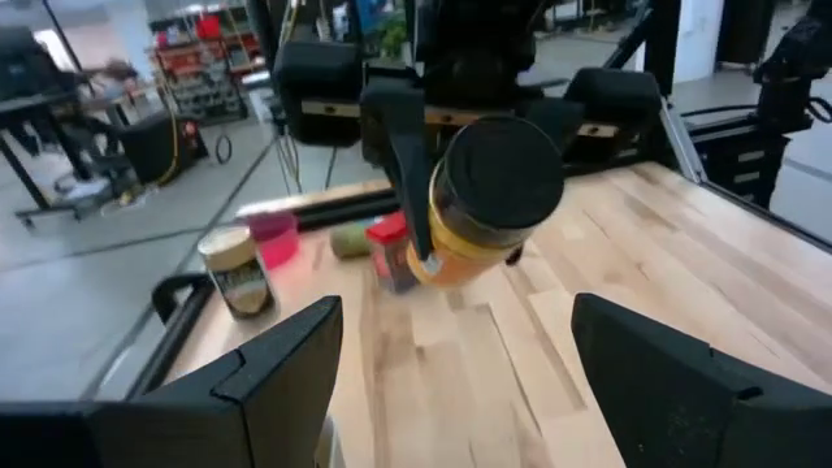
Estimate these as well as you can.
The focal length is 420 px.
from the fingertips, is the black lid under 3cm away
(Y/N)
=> N
